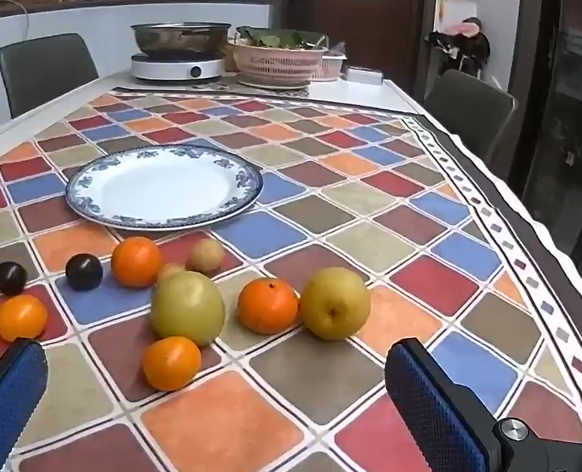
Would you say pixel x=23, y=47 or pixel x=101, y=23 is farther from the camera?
pixel x=101, y=23
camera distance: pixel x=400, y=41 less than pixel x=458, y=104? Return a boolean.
false
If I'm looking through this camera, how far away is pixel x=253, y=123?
approximately 68.4 centimeters
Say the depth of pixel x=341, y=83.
approximately 113.5 centimeters
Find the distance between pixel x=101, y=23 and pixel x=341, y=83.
approximately 140.5 centimeters
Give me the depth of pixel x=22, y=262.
approximately 29.8 centimeters
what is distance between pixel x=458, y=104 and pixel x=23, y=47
approximately 112.6 centimeters
